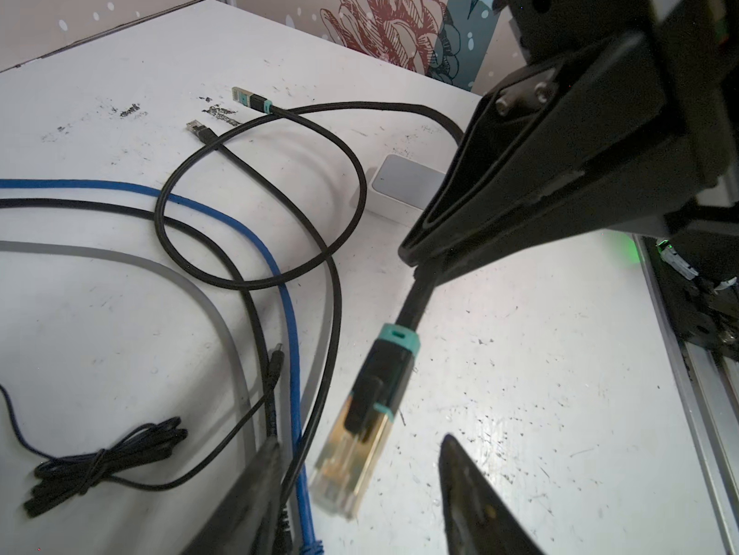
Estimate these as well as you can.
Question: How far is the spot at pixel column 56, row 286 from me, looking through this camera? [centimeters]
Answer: 20.3 centimeters.

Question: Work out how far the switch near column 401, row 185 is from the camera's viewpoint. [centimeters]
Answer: 30.1 centimeters.

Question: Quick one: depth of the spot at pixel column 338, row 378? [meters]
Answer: 0.209 meters.

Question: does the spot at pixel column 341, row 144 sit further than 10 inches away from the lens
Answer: Yes.

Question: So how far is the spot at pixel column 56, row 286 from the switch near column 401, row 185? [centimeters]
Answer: 27.7 centimeters.

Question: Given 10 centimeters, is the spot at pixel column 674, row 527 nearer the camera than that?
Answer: No.

